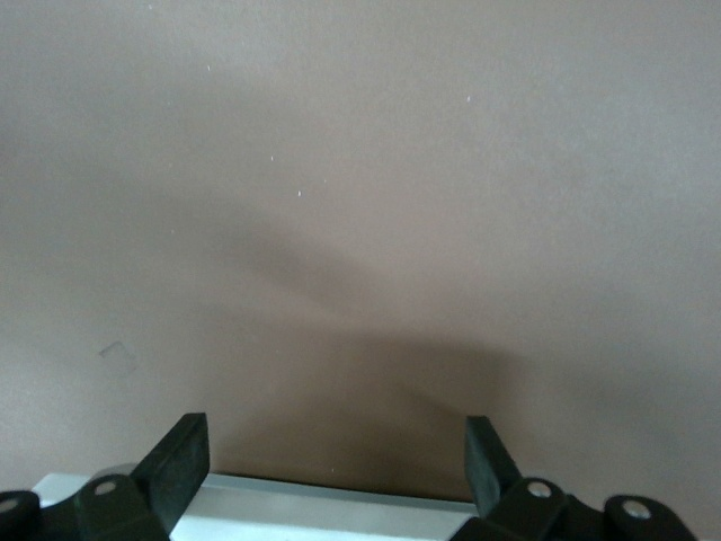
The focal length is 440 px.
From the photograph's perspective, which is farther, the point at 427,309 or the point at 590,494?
the point at 590,494

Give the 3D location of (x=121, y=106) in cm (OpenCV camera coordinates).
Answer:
(-14.1, -9.8, 25.1)

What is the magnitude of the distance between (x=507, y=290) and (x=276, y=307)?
14.6 centimetres

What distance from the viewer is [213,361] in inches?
11.68

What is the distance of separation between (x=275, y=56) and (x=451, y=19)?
0.10 m

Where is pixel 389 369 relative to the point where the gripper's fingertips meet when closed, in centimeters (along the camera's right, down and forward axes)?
(2.7, 0.0, 12.6)

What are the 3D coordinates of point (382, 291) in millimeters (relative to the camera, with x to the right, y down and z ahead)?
(12, 10, 274)

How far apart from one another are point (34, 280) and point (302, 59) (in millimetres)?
227

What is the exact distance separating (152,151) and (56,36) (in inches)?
3.03

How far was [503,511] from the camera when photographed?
10.0cm

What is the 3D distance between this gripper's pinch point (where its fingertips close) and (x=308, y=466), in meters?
0.17

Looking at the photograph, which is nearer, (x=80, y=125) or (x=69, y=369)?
(x=80, y=125)

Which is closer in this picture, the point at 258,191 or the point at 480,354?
the point at 258,191

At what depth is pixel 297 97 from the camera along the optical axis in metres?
0.24

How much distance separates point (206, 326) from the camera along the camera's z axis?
11.38 inches

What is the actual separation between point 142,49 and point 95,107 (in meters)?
0.04

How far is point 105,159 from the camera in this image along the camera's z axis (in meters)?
0.26

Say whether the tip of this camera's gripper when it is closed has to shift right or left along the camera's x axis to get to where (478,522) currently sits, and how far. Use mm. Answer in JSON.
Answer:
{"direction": "right", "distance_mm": 33}

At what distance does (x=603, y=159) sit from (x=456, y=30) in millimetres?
107

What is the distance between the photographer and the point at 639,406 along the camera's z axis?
0.944 ft

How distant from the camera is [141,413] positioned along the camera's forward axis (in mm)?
313

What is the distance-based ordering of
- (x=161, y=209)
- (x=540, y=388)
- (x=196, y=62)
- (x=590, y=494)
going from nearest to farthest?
(x=196, y=62)
(x=161, y=209)
(x=540, y=388)
(x=590, y=494)

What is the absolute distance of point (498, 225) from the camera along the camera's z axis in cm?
25.8

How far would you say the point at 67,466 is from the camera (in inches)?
13.04

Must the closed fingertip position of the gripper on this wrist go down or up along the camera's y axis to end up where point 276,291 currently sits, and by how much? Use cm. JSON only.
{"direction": "up", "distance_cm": 5.2}

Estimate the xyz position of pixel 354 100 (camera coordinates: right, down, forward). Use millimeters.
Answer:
(-5, -97, 242)

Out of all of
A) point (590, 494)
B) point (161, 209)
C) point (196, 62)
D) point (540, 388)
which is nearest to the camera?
point (196, 62)
